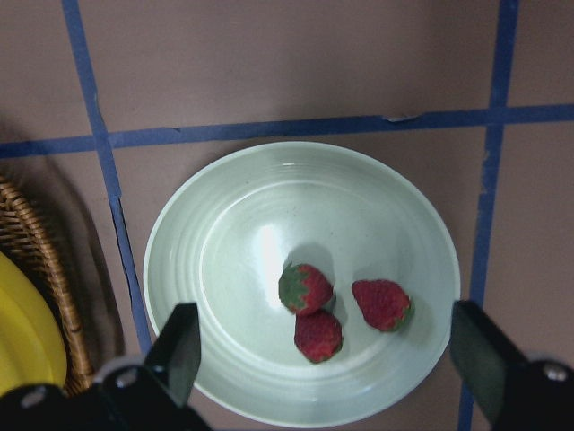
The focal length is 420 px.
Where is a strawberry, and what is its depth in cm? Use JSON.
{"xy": [383, 301], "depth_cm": 25.5}
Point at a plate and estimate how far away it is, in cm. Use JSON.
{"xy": [272, 206], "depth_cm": 25.9}
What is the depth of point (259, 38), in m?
0.23
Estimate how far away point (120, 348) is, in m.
0.32
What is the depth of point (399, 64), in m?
0.23
